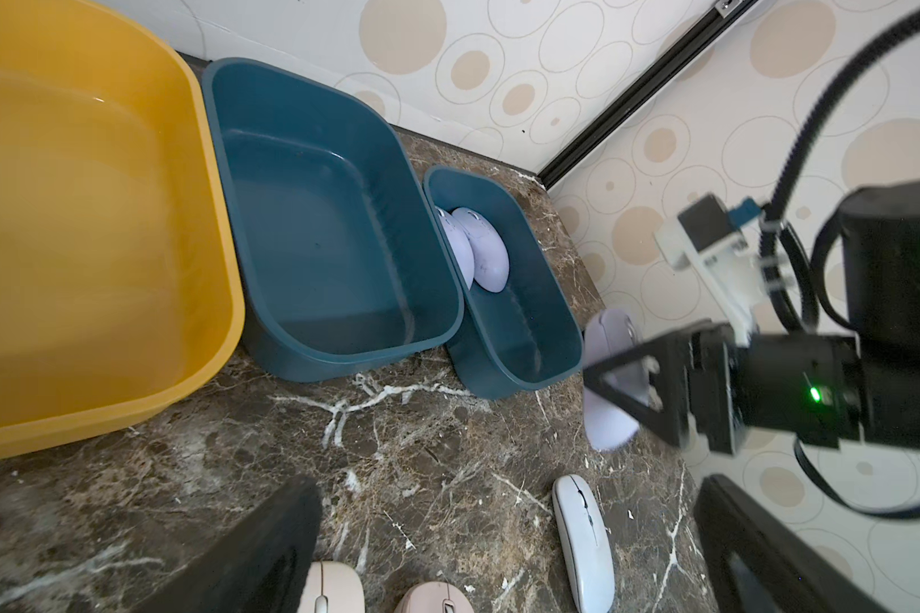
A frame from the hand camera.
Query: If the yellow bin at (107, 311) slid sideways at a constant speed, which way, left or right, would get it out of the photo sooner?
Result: left
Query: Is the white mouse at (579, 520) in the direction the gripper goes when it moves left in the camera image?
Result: no
